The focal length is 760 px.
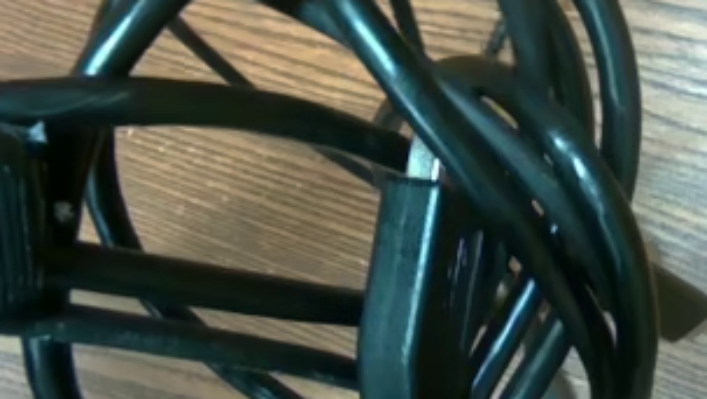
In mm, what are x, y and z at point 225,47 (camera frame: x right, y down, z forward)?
(-54, -64, 331)

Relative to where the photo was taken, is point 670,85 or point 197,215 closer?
point 670,85

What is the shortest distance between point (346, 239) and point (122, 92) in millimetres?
229

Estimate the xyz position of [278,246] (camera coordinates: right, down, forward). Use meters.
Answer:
(-0.030, 0.019, 0.313)

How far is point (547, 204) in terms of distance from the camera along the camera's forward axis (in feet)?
0.288

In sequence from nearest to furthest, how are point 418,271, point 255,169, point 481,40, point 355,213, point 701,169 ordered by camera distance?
point 418,271
point 701,169
point 481,40
point 355,213
point 255,169

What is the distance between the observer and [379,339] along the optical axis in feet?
0.278

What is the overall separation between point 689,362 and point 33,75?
0.326 metres

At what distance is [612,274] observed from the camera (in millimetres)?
88

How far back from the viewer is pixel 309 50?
1.020 ft

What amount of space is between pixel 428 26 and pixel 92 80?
8.96 inches

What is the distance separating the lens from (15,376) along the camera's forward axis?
383mm

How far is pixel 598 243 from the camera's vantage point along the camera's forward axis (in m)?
0.088

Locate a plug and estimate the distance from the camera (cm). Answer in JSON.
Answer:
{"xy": [404, 325], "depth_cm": 8.4}

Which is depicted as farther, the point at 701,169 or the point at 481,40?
the point at 481,40

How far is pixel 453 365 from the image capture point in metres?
0.087

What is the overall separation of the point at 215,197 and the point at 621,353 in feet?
0.839

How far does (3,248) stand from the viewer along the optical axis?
0.215 ft
